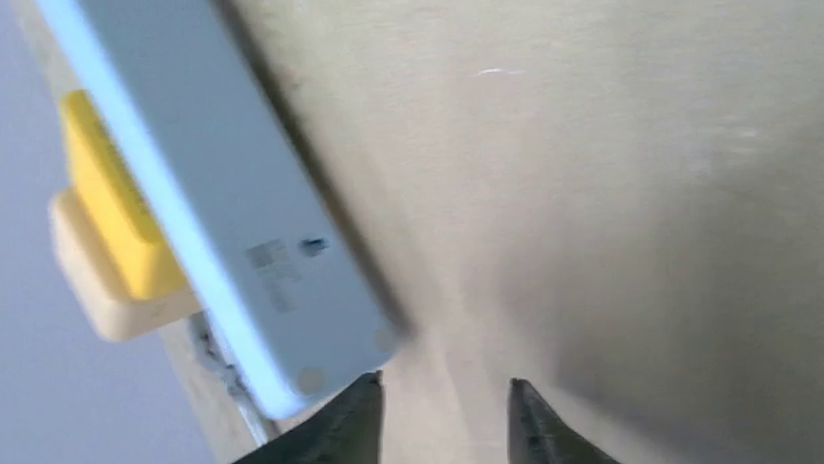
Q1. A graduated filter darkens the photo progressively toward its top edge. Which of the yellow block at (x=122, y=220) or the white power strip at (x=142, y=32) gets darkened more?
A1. the white power strip

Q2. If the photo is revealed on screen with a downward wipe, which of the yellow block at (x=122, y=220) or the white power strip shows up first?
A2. the white power strip

